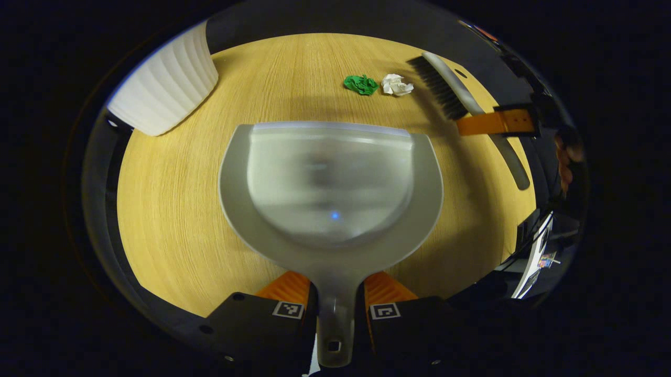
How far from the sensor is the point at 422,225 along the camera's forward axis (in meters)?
0.131

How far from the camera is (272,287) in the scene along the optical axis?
0.090 metres

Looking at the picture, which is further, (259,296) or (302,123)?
(302,123)

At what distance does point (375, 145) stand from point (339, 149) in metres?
0.039

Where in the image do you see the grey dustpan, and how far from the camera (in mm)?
(330, 183), 162 mm

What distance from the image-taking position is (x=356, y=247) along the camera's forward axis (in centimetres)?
14.4

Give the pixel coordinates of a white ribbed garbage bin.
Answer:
(162, 84)

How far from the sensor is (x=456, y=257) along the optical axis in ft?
0.600

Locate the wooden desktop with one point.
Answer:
(173,209)

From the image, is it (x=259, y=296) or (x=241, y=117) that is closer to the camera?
(x=259, y=296)

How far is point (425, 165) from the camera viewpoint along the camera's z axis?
156 mm

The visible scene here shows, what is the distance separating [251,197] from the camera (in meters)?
0.150

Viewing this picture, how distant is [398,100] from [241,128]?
23.2cm

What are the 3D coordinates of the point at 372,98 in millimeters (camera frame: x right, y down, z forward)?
(57, -158, 213)

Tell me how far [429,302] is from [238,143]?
8.27 inches

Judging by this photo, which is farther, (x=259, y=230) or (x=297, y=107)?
(x=297, y=107)

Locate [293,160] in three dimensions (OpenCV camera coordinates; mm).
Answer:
(-41, -34, 161)

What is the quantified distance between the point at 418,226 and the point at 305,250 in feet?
0.338

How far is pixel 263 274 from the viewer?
0.493 ft

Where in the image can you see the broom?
(445, 89)

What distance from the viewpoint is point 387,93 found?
22.0 cm
